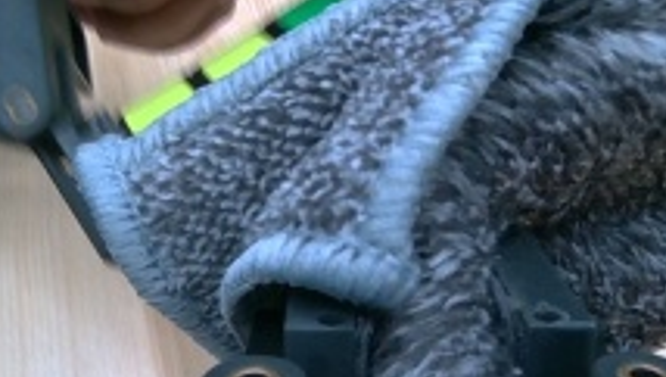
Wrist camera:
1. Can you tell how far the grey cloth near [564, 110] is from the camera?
92 mm
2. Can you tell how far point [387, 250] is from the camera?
81 mm
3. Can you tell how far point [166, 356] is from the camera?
223 mm
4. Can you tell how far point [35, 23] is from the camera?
119 mm
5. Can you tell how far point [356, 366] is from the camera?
77 mm
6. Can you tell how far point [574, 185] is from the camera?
97 mm
